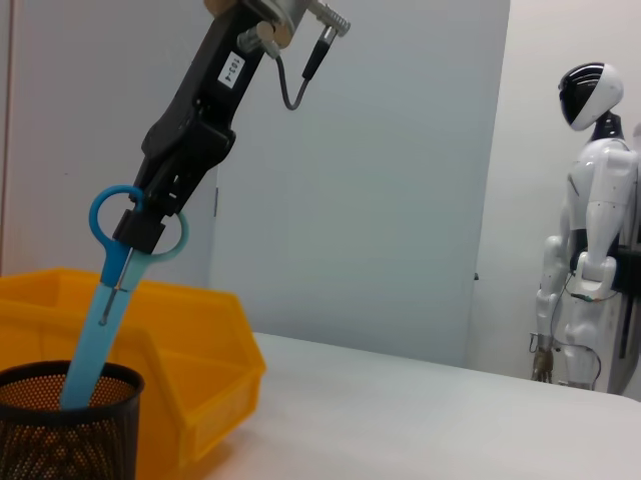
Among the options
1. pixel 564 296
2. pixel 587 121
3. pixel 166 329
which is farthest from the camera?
pixel 564 296

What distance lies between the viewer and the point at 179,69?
77.5cm

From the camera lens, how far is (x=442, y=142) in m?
0.872

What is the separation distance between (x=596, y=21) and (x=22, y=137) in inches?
92.30

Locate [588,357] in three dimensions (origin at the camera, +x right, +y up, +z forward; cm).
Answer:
(78.5, -33.2, 176.0)

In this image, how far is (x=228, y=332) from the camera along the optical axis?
0.527m

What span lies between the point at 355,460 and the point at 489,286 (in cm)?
215.2

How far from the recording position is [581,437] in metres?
0.599

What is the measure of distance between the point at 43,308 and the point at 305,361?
39.2 cm

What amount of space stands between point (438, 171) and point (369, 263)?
0.545 ft

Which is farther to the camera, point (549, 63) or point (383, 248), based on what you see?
point (549, 63)

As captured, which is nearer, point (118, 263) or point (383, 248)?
point (118, 263)

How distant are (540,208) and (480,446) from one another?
2.058 meters

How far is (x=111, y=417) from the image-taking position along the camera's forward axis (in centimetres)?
31.2

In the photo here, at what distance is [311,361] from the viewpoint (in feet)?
2.495

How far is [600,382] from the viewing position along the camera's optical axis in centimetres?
185.9

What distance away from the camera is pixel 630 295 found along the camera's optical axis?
1.818 m

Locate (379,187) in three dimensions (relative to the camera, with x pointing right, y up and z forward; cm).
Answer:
(9.5, 7.9, 88.6)

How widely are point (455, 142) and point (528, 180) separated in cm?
172.3

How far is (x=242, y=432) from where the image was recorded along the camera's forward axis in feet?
1.770

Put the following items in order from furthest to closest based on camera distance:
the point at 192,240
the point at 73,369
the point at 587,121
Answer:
the point at 587,121
the point at 192,240
the point at 73,369

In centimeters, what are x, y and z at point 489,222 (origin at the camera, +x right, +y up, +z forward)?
(72.5, 8.0, 252.8)

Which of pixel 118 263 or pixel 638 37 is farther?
pixel 638 37
